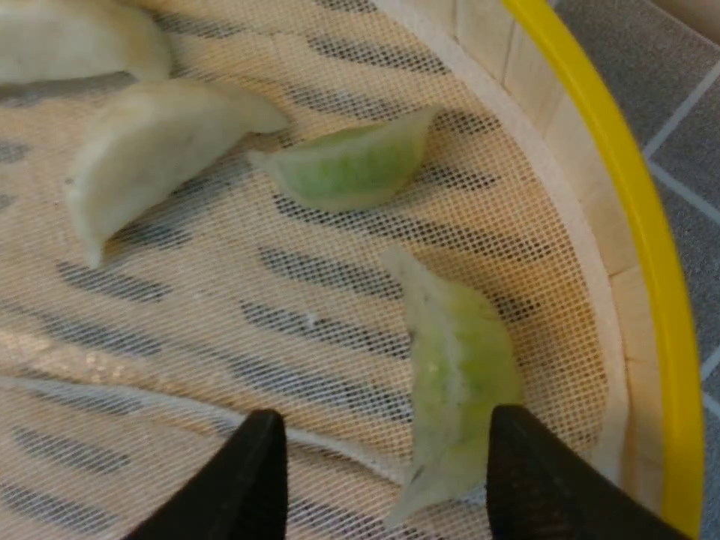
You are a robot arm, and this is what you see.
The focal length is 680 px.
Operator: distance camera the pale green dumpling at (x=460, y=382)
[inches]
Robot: Looks like 5.7 in.
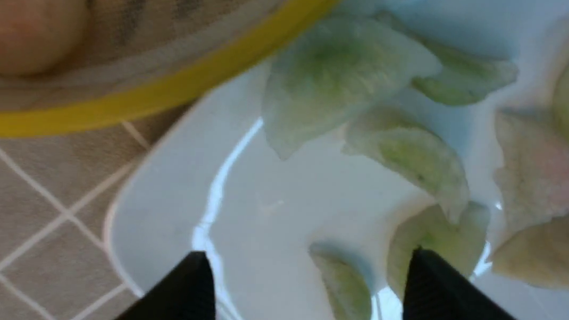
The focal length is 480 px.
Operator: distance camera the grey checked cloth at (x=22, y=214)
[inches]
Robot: Looks like 7.9 in.
